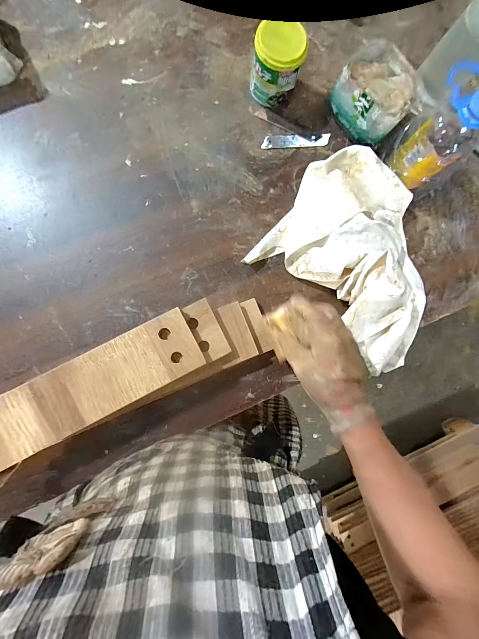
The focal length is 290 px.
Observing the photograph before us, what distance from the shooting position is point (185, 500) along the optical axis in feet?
0.693

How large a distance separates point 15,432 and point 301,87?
592mm

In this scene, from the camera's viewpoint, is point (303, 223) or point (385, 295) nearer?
point (385, 295)

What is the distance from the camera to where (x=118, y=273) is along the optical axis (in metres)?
0.402

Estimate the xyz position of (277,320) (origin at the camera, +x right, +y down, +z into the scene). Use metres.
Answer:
(0.048, 0.001, 0.366)

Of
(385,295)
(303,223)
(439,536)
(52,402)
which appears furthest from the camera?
(303,223)

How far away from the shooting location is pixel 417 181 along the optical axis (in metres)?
0.409

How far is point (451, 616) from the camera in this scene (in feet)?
0.745

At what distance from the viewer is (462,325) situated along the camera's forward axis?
1.258 meters

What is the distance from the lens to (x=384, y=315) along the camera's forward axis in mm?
396

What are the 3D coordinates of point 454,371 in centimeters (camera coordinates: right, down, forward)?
(94.8, 22.8, 128.1)

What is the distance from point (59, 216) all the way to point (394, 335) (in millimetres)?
484

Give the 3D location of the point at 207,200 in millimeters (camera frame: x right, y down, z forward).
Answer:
(-45, -170, 414)

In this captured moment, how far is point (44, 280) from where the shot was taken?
39.2 centimetres

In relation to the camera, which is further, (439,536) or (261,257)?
(261,257)

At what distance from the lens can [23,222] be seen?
390mm

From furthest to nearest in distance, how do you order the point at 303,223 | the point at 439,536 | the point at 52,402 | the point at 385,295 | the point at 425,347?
the point at 425,347
the point at 303,223
the point at 385,295
the point at 52,402
the point at 439,536

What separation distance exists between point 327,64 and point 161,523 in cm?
59.7

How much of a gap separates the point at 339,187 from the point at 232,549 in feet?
1.356

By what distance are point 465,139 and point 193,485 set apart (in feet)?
1.573

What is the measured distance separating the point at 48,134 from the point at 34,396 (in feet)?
1.136

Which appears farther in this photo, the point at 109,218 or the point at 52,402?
the point at 109,218

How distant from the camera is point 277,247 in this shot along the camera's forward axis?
418mm
